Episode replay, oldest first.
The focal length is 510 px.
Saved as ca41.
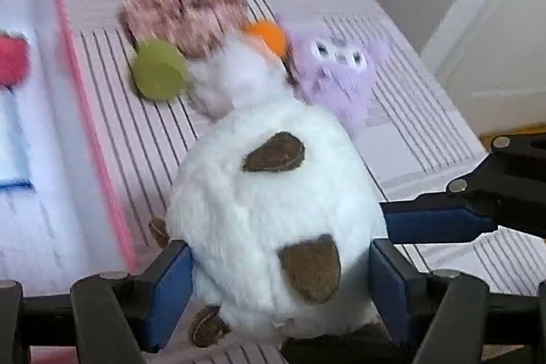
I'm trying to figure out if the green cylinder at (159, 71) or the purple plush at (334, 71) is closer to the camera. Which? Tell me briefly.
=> The green cylinder, it seems.
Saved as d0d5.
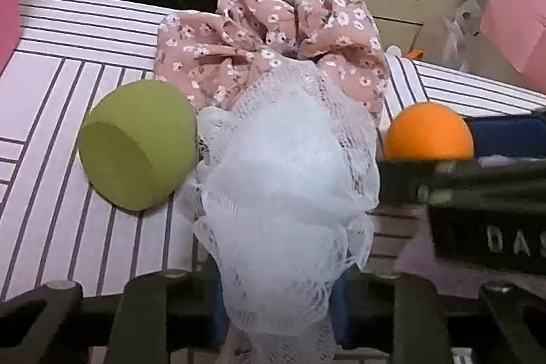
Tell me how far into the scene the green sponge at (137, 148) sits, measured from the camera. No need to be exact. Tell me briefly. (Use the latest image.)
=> Roughly 6 inches.
